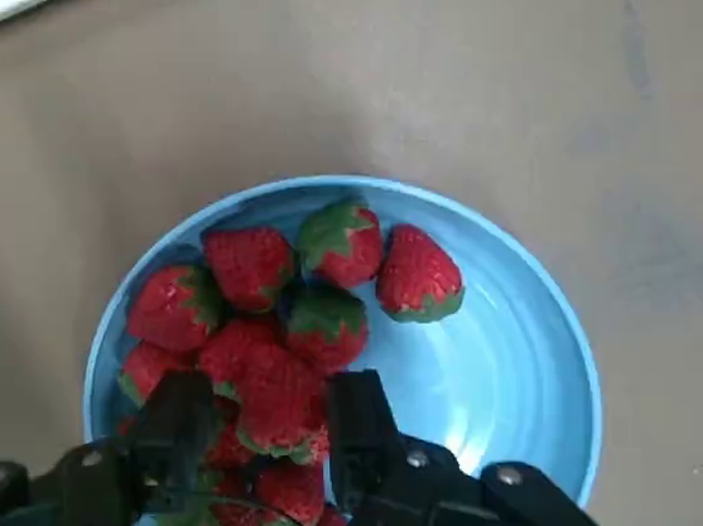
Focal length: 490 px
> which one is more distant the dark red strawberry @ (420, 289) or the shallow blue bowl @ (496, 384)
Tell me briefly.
I'd go with the shallow blue bowl.
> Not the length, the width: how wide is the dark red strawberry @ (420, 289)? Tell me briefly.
1.2 inches, roughly.
